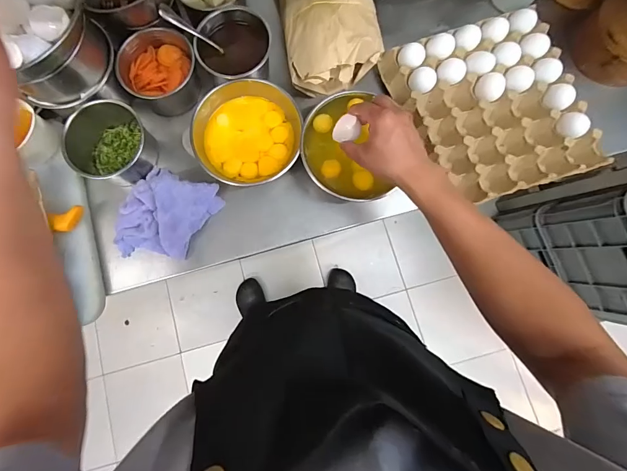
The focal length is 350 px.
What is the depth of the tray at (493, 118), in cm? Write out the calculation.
Opposite edges: (418, 128), (573, 76)
Actual size ≈ 26.9 cm
Size in the image = √((573 - 418)² + (128 - 76)²) = 163 px
Distance from the camera = focal length × actual size / size in the image = 350 × 26.9 / 163 = 57.8 cm
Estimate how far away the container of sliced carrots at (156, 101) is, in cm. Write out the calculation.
Opposite edges: (159, 27), (159, 115)
Actual size ≈ 14.6 cm
Size in the image = 115 - 27 = 88 px
Distance from the camera = focal length × actual size / size in the image = 350 × 14.6 / 88 = 58.1 cm
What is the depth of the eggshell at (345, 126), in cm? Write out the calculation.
Opposite edges: (347, 113), (346, 142)
Actual size ≈ 4.0 cm
Size in the image = √((347 - 346)² + (142 - 113)²) = 29 px
Distance from the camera = focal length × actual size / size in the image = 350 × 4.0 / 29 = 48.3 cm
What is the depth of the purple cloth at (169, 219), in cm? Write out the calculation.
Opposite edges: (121, 207), (223, 207)
Actual size ≈ 15.9 cm
Size in the image = 223 - 121 = 102 px
Distance from the camera = focal length × actual size / size in the image = 350 × 15.9 / 102 = 54.6 cm
